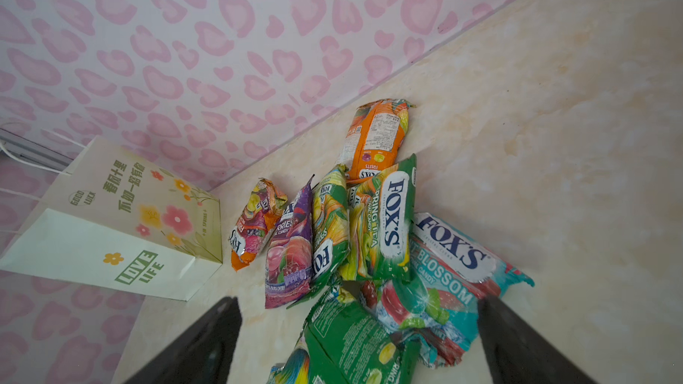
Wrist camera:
The forward offset of the orange snack packet at 379,125 from the gripper's fingertips along the tool axis is 31 centimeters.
The straight-line distance between the gripper tips and the green packet at 382,198 is 21 centimeters.
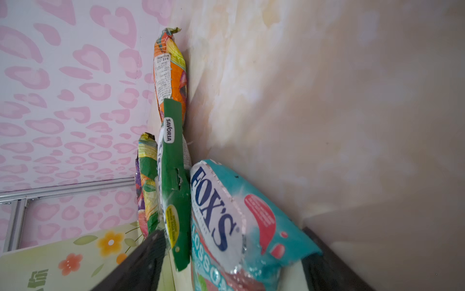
The forward offset of the green packet at 173,160 from the gripper's fingertips along the tool axis is 6 centimeters.
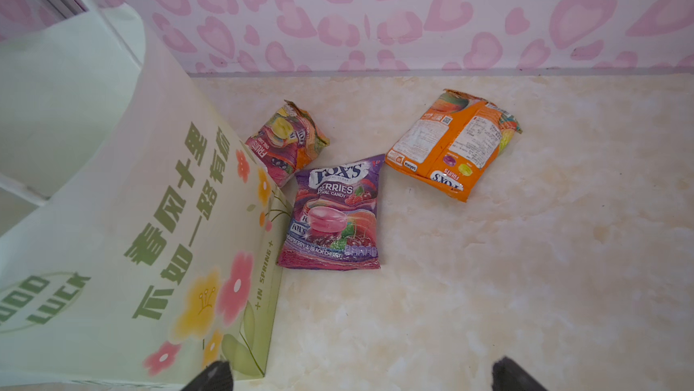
The forward offset of the orange packet at 451,144 from the gripper's fingertips along the tool axis is 30 centimeters.
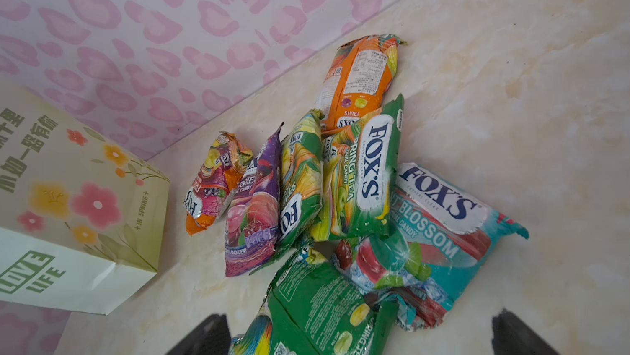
The forward offset of the orange snack packet at 362,72 from the gripper's fingertips along the tool axis is 31 centimeters.
